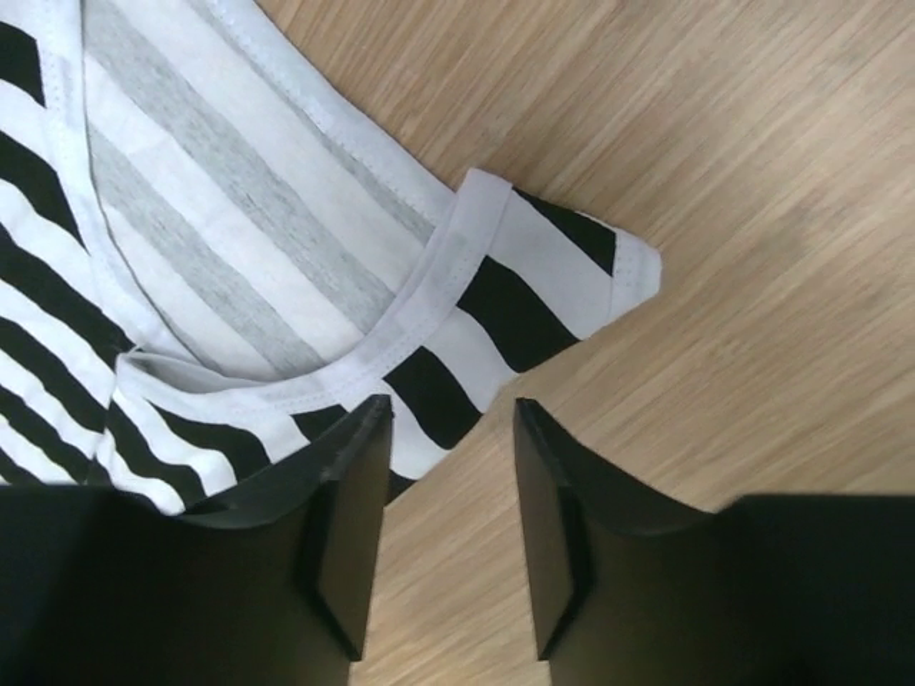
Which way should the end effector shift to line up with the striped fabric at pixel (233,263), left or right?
left
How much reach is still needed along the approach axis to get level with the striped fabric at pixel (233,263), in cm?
around 6.4 centimeters
